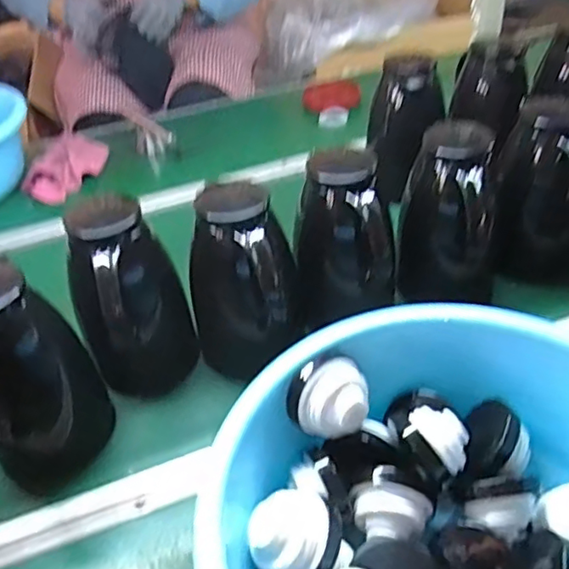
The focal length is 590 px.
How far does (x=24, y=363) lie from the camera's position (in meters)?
0.592

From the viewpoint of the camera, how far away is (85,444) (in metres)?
0.638

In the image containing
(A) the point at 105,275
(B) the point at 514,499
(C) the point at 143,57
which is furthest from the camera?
(C) the point at 143,57

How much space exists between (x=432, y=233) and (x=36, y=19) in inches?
43.71

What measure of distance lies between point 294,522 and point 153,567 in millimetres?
166

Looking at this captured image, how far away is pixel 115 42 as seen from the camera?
1.278 metres

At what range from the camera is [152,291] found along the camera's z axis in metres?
0.686

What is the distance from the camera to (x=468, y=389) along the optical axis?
0.587 metres

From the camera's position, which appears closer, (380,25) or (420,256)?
(420,256)

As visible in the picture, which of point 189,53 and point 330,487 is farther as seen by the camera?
point 189,53

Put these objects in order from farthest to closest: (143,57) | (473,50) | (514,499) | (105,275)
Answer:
(143,57), (473,50), (105,275), (514,499)

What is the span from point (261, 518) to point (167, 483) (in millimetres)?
172

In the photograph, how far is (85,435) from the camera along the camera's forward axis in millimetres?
638

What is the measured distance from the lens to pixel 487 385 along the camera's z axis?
57.5 cm

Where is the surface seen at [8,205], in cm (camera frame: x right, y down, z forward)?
(-46.7, -13.3, 100.7)

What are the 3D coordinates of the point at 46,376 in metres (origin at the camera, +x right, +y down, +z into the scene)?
(-0.244, 0.095, 0.610)

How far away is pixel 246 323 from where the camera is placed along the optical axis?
67.0 centimetres

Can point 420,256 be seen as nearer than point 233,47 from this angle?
Yes

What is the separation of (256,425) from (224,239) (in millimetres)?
208

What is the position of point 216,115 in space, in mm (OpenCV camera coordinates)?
(-137, -341, 1204)

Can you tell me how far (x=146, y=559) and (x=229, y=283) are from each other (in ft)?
0.915

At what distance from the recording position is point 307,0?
1.421m

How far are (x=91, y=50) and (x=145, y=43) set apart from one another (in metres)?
0.116
